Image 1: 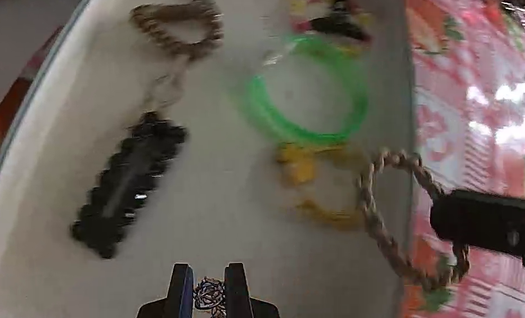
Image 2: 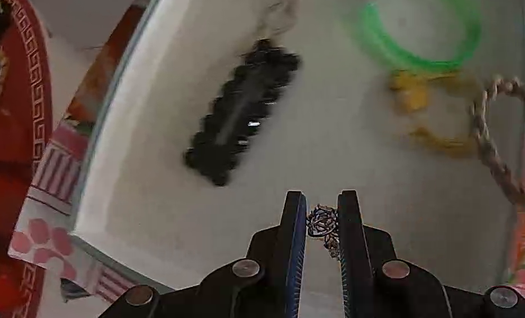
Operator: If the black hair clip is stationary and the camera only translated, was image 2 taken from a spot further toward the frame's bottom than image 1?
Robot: yes
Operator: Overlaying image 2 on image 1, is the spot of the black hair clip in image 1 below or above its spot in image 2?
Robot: below
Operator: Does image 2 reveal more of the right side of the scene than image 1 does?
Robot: no
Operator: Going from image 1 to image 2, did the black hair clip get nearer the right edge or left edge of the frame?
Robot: right edge
